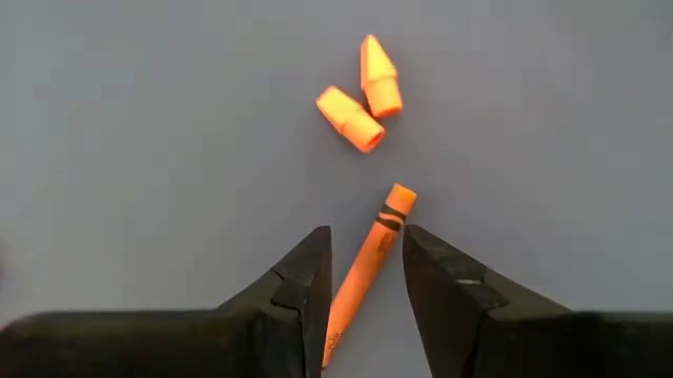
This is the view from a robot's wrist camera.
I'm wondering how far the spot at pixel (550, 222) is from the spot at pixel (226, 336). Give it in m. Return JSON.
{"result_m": 0.119}

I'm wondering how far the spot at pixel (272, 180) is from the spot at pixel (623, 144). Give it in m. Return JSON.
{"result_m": 0.120}

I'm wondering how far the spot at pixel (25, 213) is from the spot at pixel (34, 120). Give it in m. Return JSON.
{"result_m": 0.034}

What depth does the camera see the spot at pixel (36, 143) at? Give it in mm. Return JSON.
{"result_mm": 122}

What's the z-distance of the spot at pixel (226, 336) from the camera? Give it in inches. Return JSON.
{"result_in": 1.4}

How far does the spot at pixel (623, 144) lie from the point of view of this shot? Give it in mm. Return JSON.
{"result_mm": 115}

